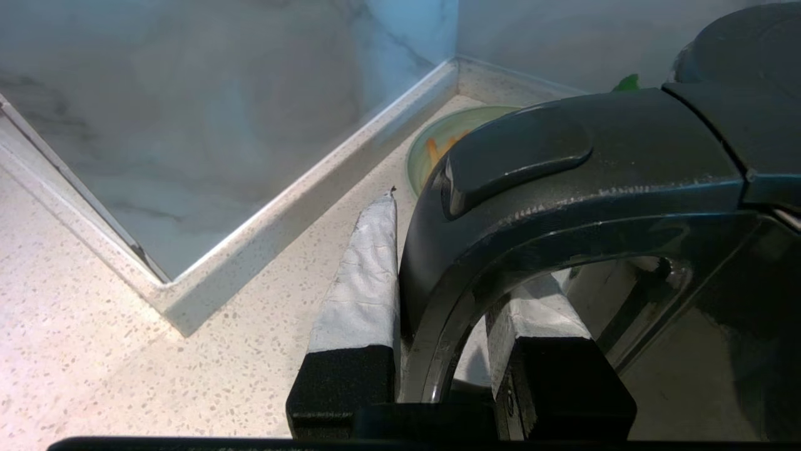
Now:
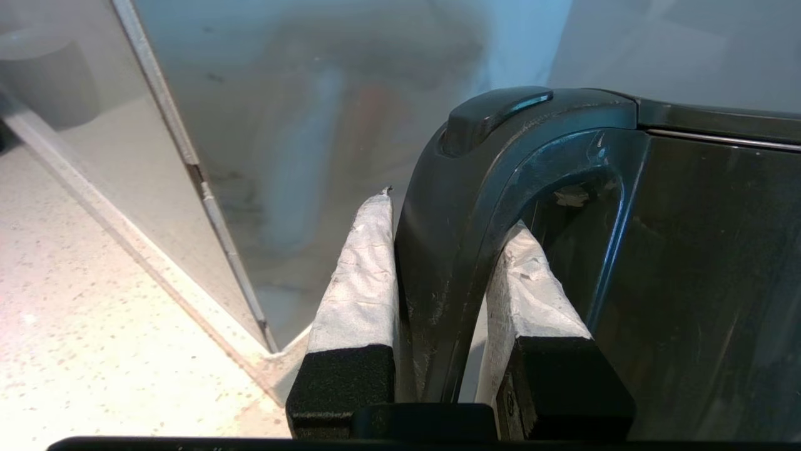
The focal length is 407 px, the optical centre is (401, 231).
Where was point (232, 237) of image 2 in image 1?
[55, 151]
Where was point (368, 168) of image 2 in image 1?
[223, 91]
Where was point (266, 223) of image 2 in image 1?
[98, 139]
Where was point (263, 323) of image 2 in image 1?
[138, 249]
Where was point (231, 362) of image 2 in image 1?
[143, 302]
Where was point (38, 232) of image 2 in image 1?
out of view
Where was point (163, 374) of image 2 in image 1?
[78, 318]
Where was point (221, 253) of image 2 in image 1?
[55, 170]
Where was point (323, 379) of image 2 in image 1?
on the gripper
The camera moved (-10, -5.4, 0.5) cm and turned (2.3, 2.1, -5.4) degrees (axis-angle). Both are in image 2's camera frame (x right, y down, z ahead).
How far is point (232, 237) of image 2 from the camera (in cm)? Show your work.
Match in image 1: (55, 151)
Lens distortion: small
With the camera's turn undone = (55, 151) rotated by (-2.3, -2.1, 5.4) degrees = (40, 132)
Parallax in x = 40 - 232 = -192 px
Pixels from centre = 40 - 401 = -361 px
Depth = (focal length × move right - pixels from centre × move ahead) / parallax = (407 × (-10) - (-361) × 0.5) / (-192) = (-4070 - (-180.5)) / (-192) = -3889.5 / (-192) = 20.3 cm
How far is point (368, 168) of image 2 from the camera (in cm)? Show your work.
Match in image 1: (223, 91)
Lens distortion: small
With the camera's turn undone = (223, 91) rotated by (-2.3, -2.1, 5.4) degrees = (221, 90)
Parallax in x = 221 - 368 = -147 px
Pixels from centre = 221 - 401 = -180 px
Depth = (focal length × move right - pixels from centre × move ahead) / parallax = (407 × (-10) - (-180) × 0.5) / (-147) = (-4070 - (-90)) / (-147) = -3980 / (-147) = 27.1 cm
